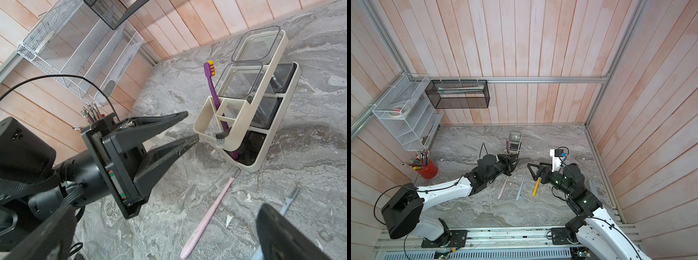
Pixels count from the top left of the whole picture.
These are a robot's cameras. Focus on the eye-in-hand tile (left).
<question>The distance from the gripper fingertips to the cream-white toothbrush holder at (204, 120) is what?</question>
<answer>28.5 cm.</answer>
<question>Which way in the onboard image, up or down, gets the tool pointing at the pink toothbrush at (207, 217)?</question>
<answer>Down.</answer>
<question>From the tips of the fingers, how far forward along the approach axis is the pink toothbrush at (207, 217)?</question>
<answer>17.7 cm.</answer>
